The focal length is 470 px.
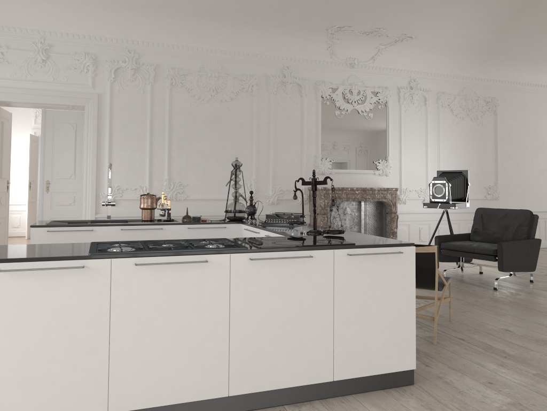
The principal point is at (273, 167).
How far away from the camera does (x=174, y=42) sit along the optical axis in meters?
7.46

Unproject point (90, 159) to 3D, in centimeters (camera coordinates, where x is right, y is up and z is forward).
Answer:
(-271, 12, 698)

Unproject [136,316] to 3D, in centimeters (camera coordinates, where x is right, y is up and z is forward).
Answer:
(-70, -76, 241)

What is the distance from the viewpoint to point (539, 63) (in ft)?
31.7

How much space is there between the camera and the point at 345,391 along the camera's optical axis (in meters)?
2.81

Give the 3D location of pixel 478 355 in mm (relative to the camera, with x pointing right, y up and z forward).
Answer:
(1524, -1392, 3513)

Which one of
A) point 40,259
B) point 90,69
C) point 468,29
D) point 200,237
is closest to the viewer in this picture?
point 40,259

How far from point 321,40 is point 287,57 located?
65cm

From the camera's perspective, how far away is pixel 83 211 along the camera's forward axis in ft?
22.8

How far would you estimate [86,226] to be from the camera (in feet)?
13.9

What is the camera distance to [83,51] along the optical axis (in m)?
7.03

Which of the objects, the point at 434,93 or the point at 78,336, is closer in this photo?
the point at 78,336

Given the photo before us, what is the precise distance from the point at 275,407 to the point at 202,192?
5126mm

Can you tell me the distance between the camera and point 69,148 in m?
7.43

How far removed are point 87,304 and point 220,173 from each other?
5.37 m

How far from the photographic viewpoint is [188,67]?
755cm

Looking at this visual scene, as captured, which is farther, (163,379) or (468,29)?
(468,29)

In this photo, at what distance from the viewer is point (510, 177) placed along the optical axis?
9726 mm

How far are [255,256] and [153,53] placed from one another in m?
5.54

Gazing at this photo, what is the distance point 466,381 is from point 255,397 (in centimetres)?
140

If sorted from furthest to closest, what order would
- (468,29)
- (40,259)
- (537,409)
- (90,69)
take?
(468,29)
(90,69)
(537,409)
(40,259)

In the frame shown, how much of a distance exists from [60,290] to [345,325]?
1.59m
